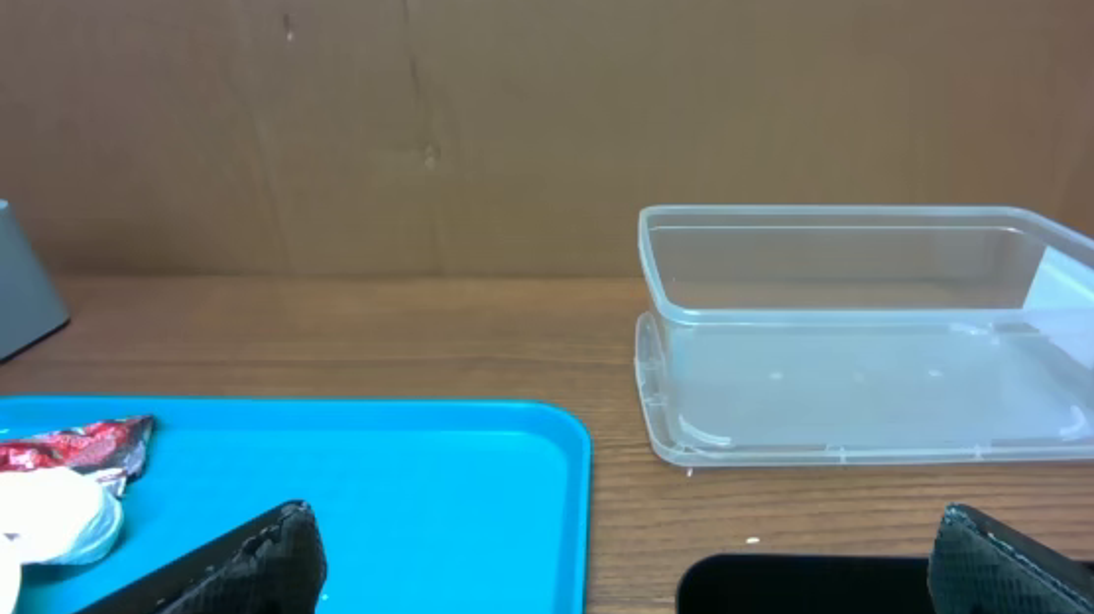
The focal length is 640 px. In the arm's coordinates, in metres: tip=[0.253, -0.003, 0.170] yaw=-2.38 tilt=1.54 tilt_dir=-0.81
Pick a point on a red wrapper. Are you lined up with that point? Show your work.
Red wrapper: pixel (71, 441)
Spot straight below the gripper: below the image
Gap right in the image: about -0.318 m
Gap up in the image: about 0.217 m
Image right, in the arm's axes = (cos(yaw), sin(yaw)) = (cos(-2.38), sin(-2.38)) = (-0.724, -0.690)
Image up, in the arm's axes = (-sin(yaw), cos(yaw)) = (0.690, -0.724)
Move = gap right * image right + gap up * image up = -0.318 * (-0.724, -0.690) + 0.217 * (0.690, -0.724) = (0.380, 0.062) m
Goal = tip + move = (0.253, -0.003) + (0.380, 0.062) = (0.633, 0.059) m
Length of the move = sqrt(0.380^2 + 0.062^2) = 0.385 m
Lined up (within 0.02 m)? 0.385 >= 0.02, so no
